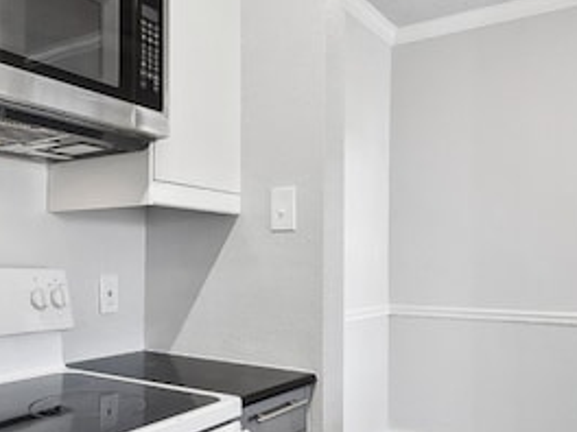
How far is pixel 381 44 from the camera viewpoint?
3.91 metres

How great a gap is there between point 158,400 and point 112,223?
72 cm

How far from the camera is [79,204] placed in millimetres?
1639

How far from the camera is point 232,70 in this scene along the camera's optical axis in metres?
1.82

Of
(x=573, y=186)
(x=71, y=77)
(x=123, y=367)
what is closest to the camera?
(x=71, y=77)

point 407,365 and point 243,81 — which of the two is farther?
point 407,365

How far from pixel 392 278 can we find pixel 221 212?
2.37 metres

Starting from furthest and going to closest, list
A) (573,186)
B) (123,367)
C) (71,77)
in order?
(573,186) → (123,367) → (71,77)

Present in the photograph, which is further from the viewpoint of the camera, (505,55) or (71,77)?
(505,55)

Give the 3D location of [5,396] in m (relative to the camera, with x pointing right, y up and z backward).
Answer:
(-0.63, -0.40, -1.32)

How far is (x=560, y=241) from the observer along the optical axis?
3.56m

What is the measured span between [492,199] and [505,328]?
71cm

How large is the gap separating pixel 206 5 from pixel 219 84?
208 millimetres

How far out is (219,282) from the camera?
72.4 inches

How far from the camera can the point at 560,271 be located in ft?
11.7

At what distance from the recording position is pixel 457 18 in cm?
386

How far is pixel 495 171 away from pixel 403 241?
2.07ft

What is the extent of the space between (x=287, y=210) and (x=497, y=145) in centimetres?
232

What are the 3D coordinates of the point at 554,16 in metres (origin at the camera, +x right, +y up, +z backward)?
(1.34, 1.03, -3.65)

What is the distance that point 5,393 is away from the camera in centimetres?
134

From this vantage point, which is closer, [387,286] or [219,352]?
[219,352]

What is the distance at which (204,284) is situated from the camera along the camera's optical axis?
1.87m

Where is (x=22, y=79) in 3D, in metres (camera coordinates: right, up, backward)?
(-0.50, 0.26, -1.16)
